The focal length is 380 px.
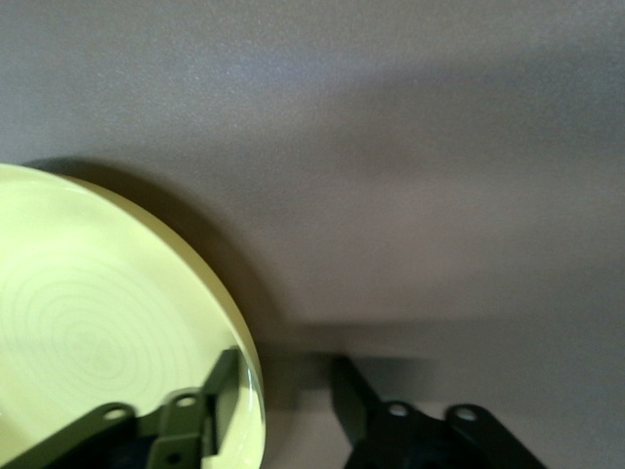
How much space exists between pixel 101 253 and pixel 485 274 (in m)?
0.140

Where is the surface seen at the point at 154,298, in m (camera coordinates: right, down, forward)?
(-0.062, 0.024, 0.147)

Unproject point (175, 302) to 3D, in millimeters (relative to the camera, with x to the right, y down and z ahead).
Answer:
(-54, 26, 145)

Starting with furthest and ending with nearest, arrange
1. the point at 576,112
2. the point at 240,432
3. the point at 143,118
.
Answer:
the point at 240,432 > the point at 143,118 > the point at 576,112

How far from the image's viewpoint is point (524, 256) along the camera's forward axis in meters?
0.118

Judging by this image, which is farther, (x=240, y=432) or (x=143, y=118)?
(x=240, y=432)

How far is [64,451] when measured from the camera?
95mm

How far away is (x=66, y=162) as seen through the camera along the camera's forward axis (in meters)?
0.140

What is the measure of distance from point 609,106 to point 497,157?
0.029m

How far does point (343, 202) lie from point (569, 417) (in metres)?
0.113

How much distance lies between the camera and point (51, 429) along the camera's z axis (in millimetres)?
195

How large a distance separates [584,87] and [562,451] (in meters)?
0.130

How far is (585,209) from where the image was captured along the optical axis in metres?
0.110

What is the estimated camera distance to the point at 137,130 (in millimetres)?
130

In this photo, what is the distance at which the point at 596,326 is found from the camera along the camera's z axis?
4.78 inches

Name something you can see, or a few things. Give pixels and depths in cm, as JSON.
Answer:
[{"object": "yellow plate", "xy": [88, 322], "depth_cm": 16.0}]

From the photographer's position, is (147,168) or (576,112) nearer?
(576,112)

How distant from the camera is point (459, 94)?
0.106m
